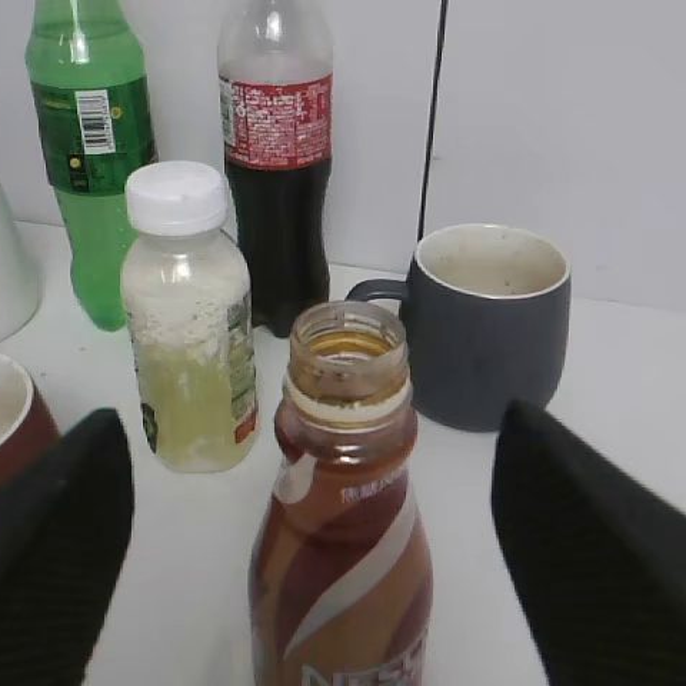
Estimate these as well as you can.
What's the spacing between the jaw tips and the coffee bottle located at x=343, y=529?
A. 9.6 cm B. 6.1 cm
B.
